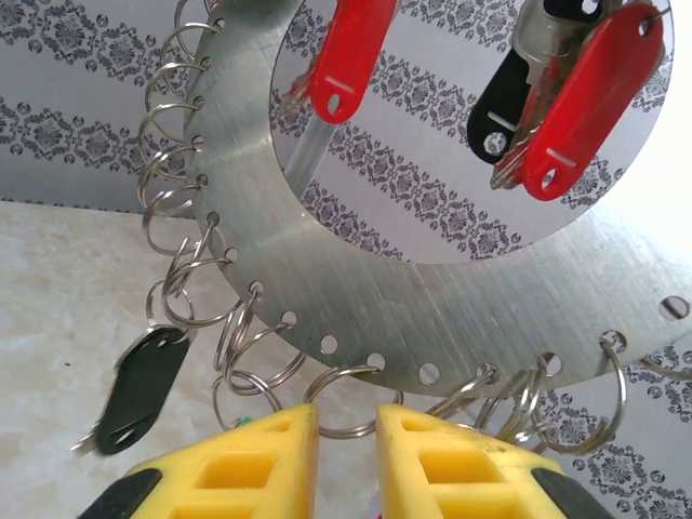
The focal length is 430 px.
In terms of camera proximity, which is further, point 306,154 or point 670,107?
point 306,154

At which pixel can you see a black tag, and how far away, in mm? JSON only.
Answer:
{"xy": [141, 389], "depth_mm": 120}

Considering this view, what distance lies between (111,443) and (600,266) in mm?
132

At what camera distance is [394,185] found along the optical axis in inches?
28.90

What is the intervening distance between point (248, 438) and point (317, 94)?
9.6 cm

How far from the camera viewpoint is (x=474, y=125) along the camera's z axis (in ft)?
0.410

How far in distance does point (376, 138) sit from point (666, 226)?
0.720 meters

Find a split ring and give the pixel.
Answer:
(348, 416)

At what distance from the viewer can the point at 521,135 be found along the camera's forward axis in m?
0.118

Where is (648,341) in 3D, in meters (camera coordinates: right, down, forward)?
(0.053, 0.013, 0.074)

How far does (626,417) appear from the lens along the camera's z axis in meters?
0.509

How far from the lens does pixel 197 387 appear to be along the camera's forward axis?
0.411m

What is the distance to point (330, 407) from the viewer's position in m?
0.477

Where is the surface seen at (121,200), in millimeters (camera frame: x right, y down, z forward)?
(-356, -101, 670)

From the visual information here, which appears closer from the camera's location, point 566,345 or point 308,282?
point 566,345

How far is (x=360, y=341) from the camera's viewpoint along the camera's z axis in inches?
3.64

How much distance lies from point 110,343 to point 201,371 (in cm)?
9.0

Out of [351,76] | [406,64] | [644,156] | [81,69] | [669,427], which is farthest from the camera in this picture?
[406,64]

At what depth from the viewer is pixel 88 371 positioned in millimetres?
368
